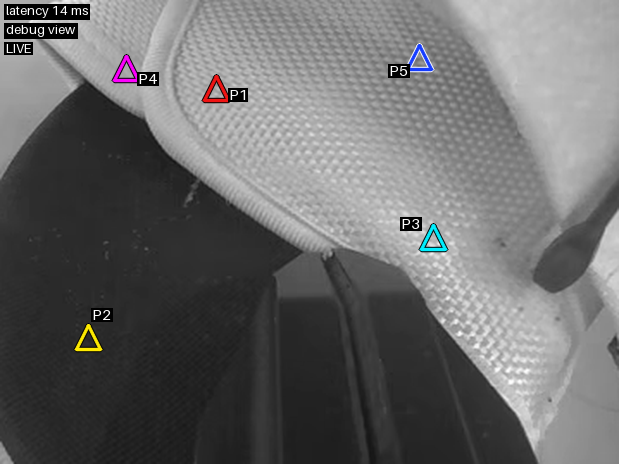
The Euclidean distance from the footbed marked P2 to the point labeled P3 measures 5.2 centimetres.
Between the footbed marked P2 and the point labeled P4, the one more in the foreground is the footbed marked P2.
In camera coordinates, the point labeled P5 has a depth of 10.7 centimetres.
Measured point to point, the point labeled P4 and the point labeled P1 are 2.4 centimetres apart.
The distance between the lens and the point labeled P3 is 9.7 centimetres.
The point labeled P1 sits 10.6 centimetres from the camera.
